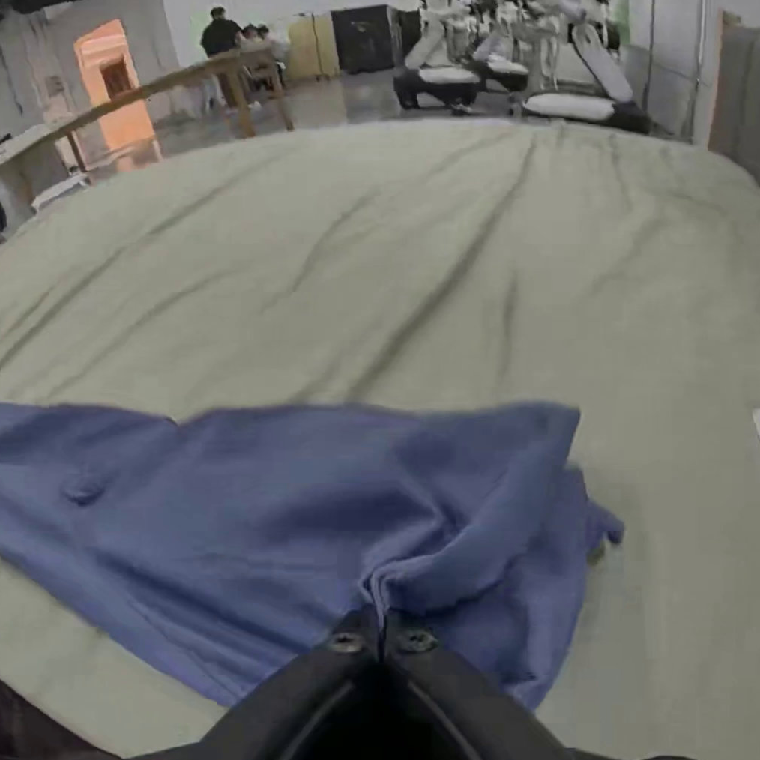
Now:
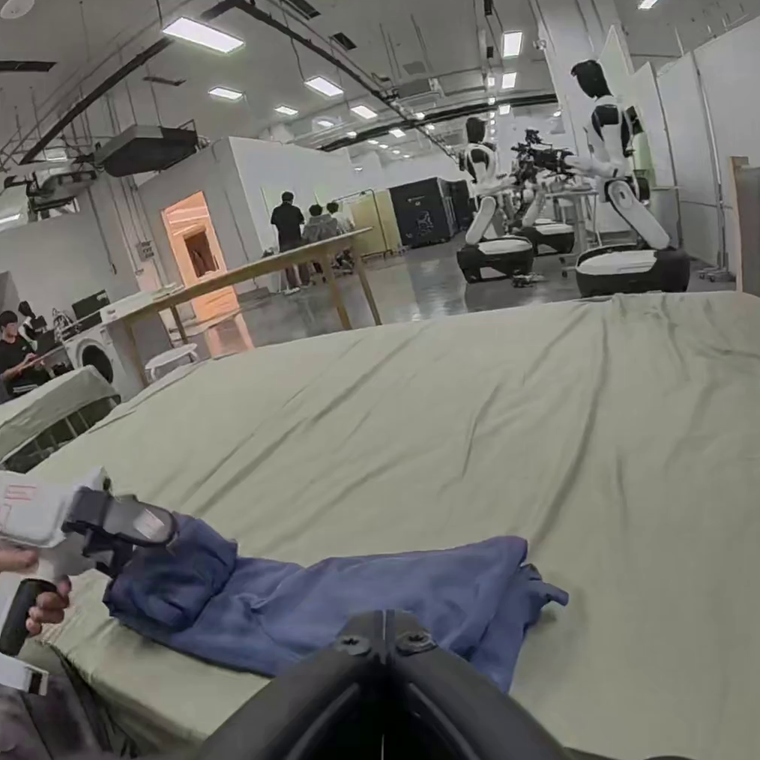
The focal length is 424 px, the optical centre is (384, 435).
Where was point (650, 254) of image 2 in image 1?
[608, 104]
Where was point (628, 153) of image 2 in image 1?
[602, 0]
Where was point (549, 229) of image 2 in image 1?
[501, 67]
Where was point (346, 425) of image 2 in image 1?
[185, 236]
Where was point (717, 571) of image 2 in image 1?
[635, 469]
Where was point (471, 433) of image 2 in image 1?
[323, 239]
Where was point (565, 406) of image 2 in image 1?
[456, 215]
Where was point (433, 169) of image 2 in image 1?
out of view
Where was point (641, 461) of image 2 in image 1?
[545, 290]
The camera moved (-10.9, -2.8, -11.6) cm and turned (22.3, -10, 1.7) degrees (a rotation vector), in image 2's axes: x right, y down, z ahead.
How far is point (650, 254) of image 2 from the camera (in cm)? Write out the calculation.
Match in image 1: (608, 104)
Lens distortion: too large to triangulate
Depth: about 200.5 cm
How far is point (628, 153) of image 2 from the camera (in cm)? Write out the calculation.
Match in image 1: (602, 0)
Lens distortion: too large to triangulate
Depth: about 177.9 cm
